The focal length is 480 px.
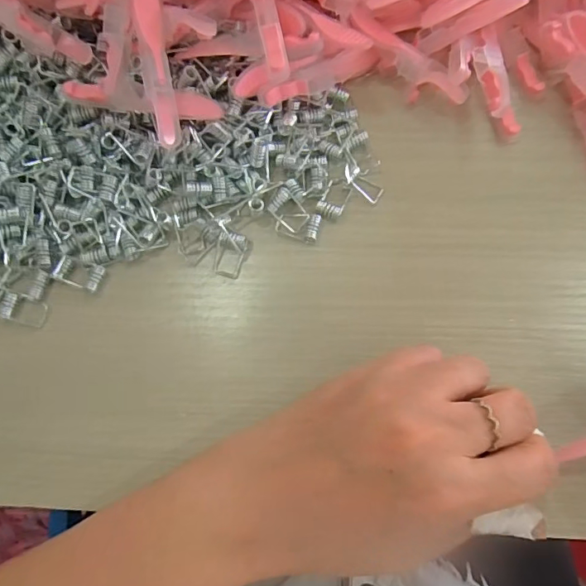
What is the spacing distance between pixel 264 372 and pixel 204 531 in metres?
0.079

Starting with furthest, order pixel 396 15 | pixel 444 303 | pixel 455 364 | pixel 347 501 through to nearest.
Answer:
1. pixel 396 15
2. pixel 444 303
3. pixel 455 364
4. pixel 347 501

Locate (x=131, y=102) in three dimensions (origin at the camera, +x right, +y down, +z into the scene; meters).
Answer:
(-0.082, -0.097, 0.248)

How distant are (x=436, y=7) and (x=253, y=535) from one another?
0.264 meters

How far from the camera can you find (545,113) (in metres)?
0.261

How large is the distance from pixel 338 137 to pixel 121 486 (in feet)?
0.676

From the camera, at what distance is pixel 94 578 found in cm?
18.4

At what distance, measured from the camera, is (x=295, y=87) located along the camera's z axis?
252 mm

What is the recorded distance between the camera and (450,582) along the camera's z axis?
315mm

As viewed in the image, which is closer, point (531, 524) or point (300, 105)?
point (531, 524)

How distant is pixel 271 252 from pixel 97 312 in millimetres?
95

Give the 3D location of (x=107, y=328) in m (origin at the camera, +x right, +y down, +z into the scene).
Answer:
(-0.094, 0.018, 0.245)

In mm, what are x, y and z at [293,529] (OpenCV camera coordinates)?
(0, 87, 174)

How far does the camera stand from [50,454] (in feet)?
0.762

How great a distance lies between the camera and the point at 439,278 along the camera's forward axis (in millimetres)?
238

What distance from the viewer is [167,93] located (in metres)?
0.236

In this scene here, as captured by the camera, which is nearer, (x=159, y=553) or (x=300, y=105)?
(x=159, y=553)

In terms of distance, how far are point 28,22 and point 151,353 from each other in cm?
17.8

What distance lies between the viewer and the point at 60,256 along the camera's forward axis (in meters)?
0.252

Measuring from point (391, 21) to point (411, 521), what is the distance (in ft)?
0.820

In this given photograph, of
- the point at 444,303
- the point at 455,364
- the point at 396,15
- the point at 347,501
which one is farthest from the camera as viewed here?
the point at 396,15

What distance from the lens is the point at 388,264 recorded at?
24.3 cm

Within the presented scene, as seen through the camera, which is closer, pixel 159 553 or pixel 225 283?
pixel 159 553
